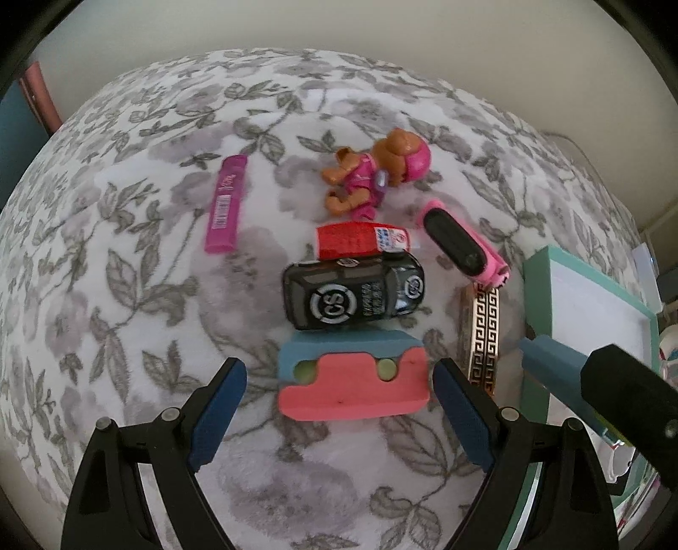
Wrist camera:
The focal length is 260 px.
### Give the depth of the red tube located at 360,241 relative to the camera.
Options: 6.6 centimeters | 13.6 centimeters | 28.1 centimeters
13.6 centimeters

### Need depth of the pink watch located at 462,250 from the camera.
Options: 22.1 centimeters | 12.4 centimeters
12.4 centimeters

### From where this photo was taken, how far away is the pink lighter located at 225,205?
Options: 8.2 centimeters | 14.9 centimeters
14.9 centimeters

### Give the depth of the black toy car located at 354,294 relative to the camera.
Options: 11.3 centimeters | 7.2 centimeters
11.3 centimeters

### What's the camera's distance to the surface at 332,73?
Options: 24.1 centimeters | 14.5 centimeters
24.1 centimeters

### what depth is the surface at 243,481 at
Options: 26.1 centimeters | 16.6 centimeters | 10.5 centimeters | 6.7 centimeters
10.5 centimeters

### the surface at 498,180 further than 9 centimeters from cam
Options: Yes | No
Yes

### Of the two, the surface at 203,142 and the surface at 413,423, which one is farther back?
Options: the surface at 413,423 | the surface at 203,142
the surface at 203,142

